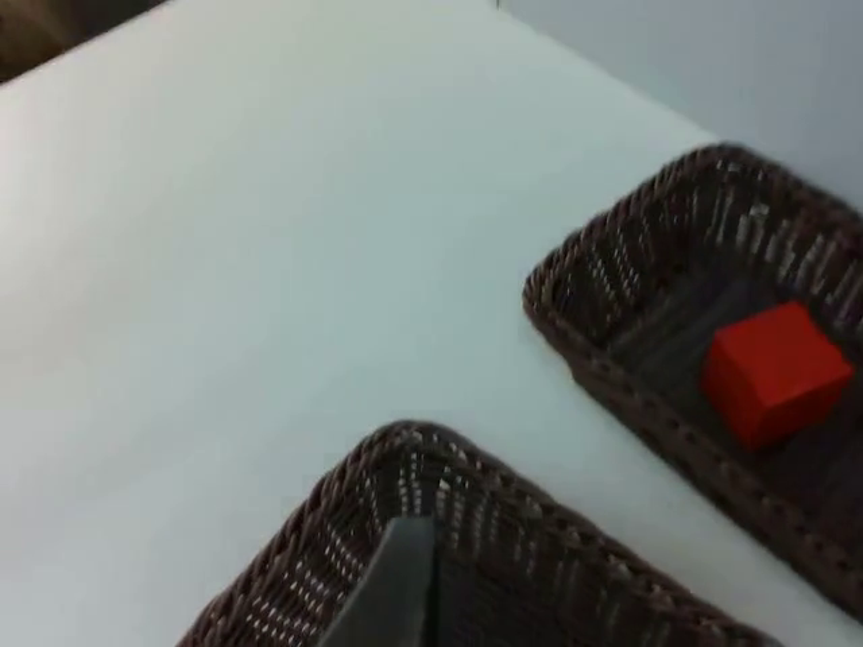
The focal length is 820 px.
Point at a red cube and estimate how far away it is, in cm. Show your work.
Pixel: (776, 371)
Edge pixels: (748, 319), (803, 427)
Size in the image = sqrt((803 - 748)**2 + (427 - 319)**2) = 121 px
Real size ~ 6.7 cm
Depth = focal length * real size / size in the image = 820 * 6.7 / 121 = 45.4 cm
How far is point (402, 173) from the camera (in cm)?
60.9
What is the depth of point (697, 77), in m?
0.596
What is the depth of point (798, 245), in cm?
49.8
